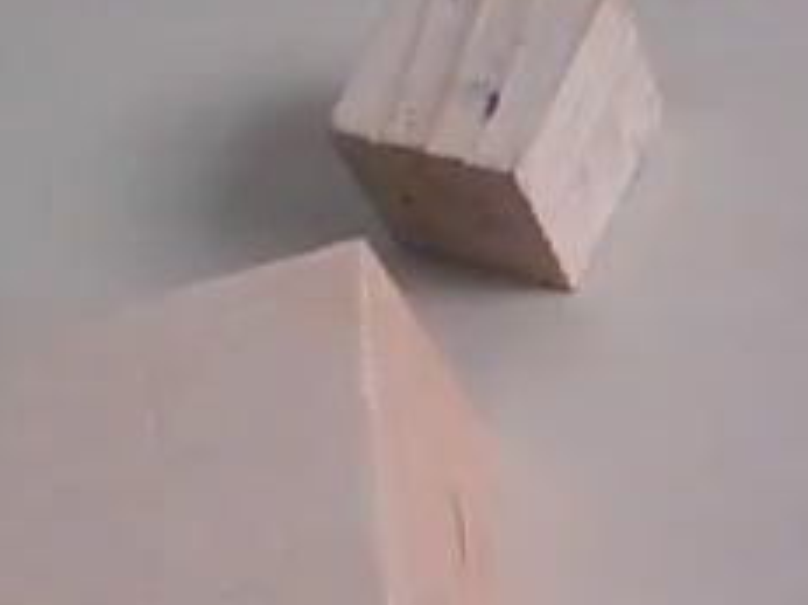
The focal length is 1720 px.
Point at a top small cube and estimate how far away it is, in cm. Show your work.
Position in the image: (498, 113)
Edges: (365, 54), (637, 166)
Size in the image = sqrt((637 - 365)^2 + (166 - 54)^2) = 294 px
Actual size: about 6.7 cm
Depth = focal length * actual size / size in the image = 1720 * 6.7 / 294 = 39.2 cm
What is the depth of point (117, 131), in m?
0.477
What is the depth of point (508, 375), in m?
0.389
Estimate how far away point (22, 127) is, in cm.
49.4
